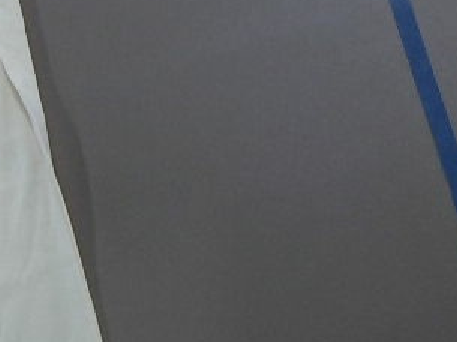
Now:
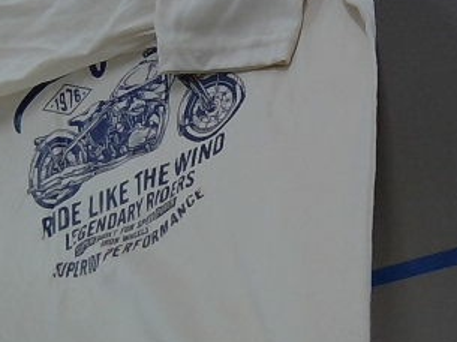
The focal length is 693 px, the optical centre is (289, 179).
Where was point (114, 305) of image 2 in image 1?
out of view
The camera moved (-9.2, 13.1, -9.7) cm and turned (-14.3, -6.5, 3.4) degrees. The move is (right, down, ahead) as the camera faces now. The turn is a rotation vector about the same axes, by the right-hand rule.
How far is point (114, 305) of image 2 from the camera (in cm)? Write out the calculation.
In image 1: out of view, so can't triangulate
Depth: about 44.2 cm
